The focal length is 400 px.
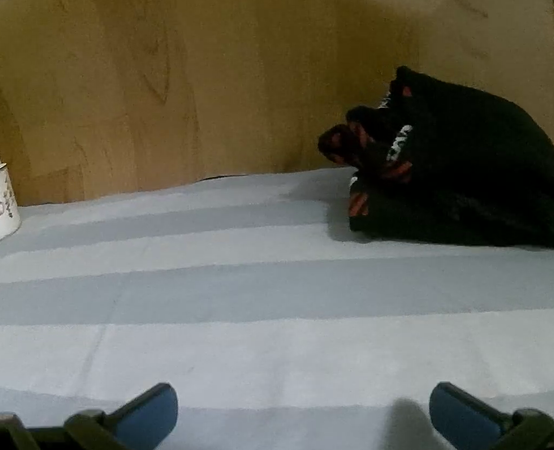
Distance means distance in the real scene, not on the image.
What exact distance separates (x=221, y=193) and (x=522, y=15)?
42.4 cm

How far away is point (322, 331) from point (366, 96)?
13.18 inches

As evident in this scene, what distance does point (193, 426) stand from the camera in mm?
151

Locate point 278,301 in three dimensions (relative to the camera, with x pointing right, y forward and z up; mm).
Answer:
(1, 231, -44)

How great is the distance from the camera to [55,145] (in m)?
0.49

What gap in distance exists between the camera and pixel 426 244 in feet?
0.91

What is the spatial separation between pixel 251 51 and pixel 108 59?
177 millimetres

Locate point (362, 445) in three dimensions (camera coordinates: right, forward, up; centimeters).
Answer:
(3.1, 13.3, -8.2)

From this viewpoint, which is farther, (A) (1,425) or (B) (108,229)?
(B) (108,229)

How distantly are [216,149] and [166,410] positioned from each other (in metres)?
0.40

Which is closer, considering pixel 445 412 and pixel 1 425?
pixel 1 425

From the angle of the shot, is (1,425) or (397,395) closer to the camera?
(1,425)

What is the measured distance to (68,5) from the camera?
15.46 inches

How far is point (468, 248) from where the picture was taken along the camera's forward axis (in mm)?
265

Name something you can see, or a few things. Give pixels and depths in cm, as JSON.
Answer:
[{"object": "wooden board", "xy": [217, 56], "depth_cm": 44.7}, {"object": "black garment", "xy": [466, 181], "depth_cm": 26.0}, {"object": "striped sheet", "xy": [245, 343], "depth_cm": 19.9}]

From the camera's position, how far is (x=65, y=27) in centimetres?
40.9

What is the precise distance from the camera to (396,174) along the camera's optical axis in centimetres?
27.3

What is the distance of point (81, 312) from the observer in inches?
9.51
